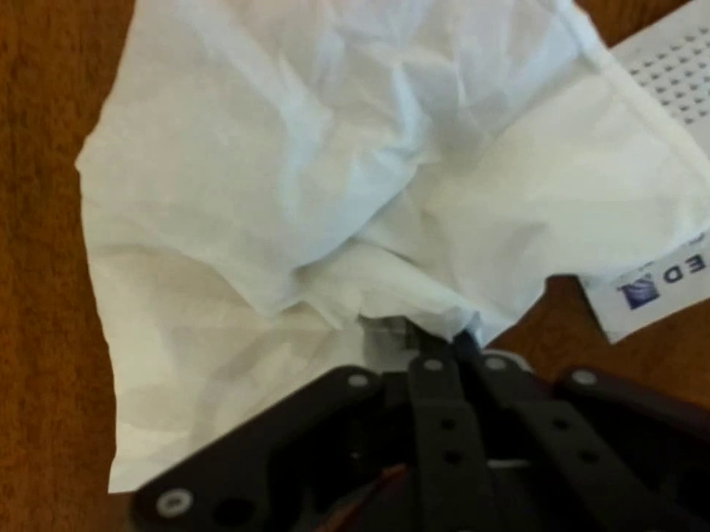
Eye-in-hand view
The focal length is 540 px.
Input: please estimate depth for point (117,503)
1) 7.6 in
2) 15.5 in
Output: 1
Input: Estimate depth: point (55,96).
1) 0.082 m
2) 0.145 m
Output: 2
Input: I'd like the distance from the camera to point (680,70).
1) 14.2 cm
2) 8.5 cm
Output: 1
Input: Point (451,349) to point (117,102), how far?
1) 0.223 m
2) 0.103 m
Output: 2
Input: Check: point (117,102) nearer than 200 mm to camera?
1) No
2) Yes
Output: 2
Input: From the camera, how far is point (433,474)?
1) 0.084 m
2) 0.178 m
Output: 1
